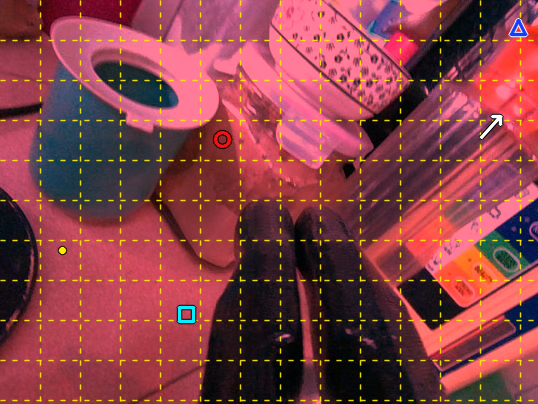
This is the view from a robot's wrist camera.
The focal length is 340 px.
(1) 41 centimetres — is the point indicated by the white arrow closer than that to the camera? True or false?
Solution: true
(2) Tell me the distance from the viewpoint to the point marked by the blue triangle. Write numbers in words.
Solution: nineteen centimetres
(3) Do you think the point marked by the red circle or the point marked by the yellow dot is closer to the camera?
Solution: the point marked by the yellow dot
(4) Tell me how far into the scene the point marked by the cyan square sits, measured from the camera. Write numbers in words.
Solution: twenty-two centimetres
